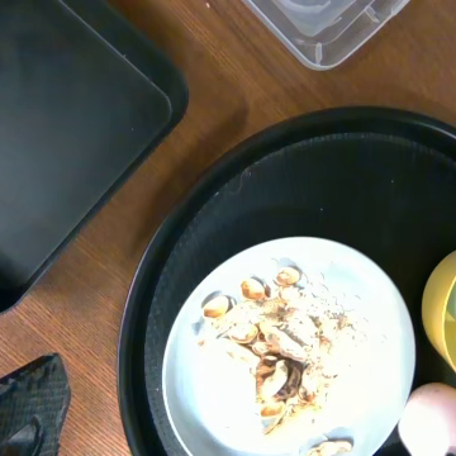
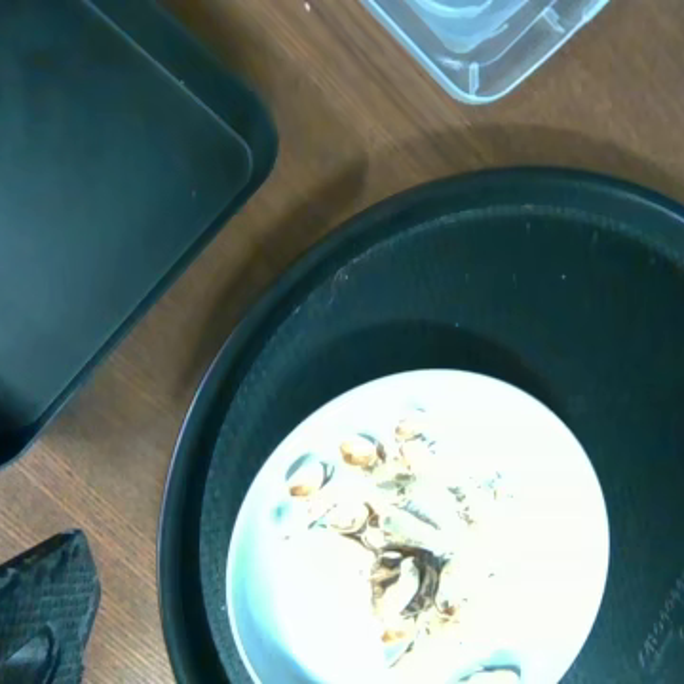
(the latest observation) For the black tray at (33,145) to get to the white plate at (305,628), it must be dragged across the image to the right.
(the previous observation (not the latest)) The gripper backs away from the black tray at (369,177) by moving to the left.
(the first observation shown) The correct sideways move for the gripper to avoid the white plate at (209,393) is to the right.
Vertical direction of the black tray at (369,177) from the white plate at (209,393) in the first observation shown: up
